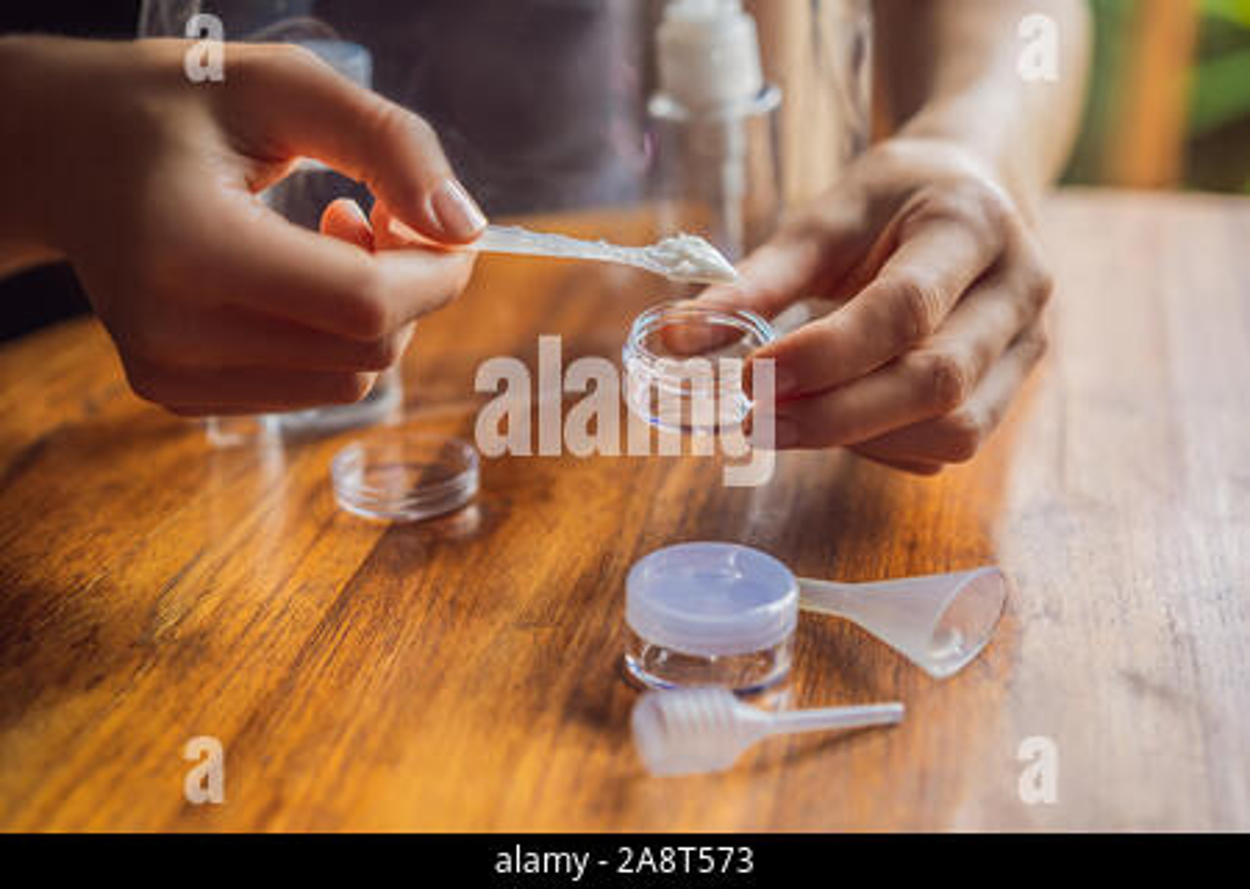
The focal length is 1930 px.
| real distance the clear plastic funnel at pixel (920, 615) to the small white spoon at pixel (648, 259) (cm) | 9.4 |
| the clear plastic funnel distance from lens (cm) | 39.3 |
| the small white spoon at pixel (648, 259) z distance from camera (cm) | 41.0 |
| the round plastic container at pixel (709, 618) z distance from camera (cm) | 37.3 |
